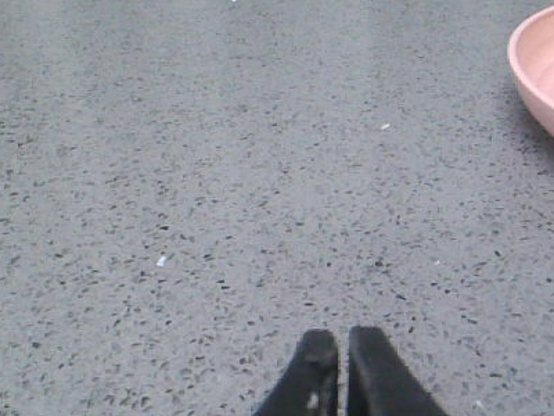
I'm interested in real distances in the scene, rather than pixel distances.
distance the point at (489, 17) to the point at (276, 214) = 245 mm
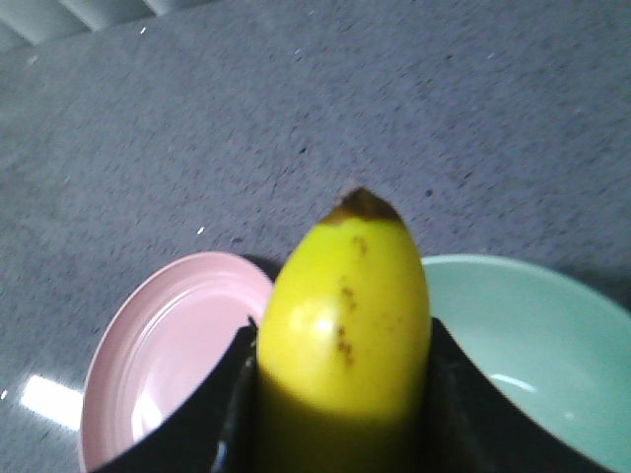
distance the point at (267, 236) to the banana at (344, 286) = 330 mm
